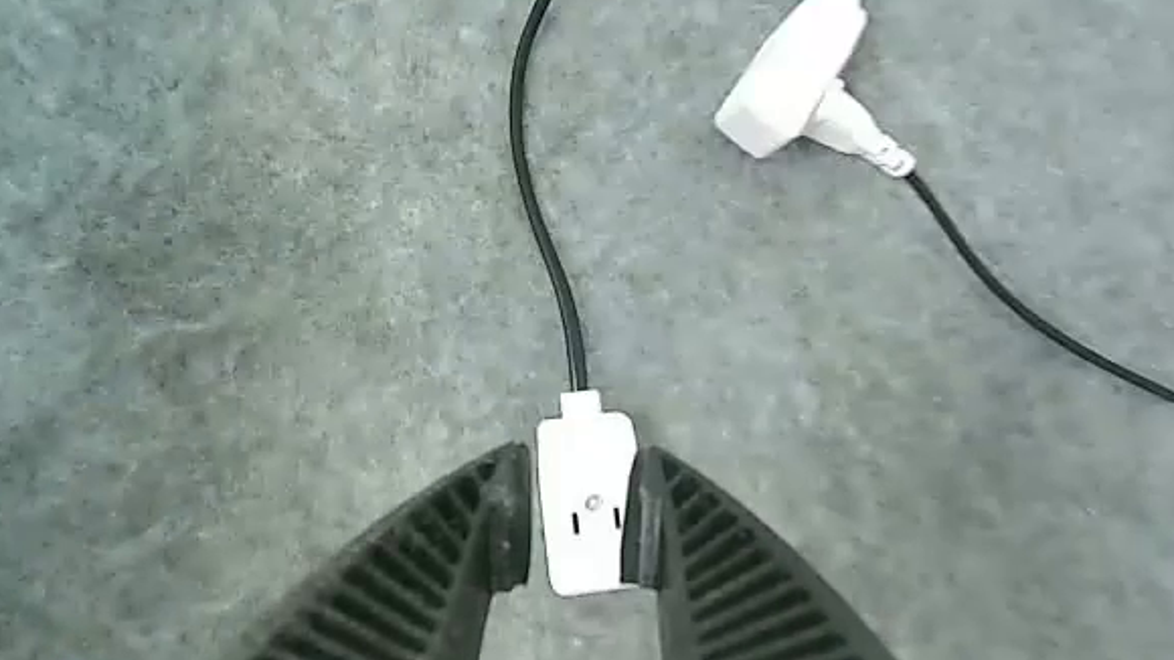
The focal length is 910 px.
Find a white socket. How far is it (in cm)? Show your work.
Location: (588, 535)
Opposite edges: (587, 391), (587, 594)
Size in pixels = 594 - 391 = 203 px
True size ~ 5.7 cm
Distance = focal length * true size / size in pixels = 910 * 5.7 / 203 = 25.6 cm
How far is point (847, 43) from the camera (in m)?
0.273
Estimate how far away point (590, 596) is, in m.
0.276
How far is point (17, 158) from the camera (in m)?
0.258
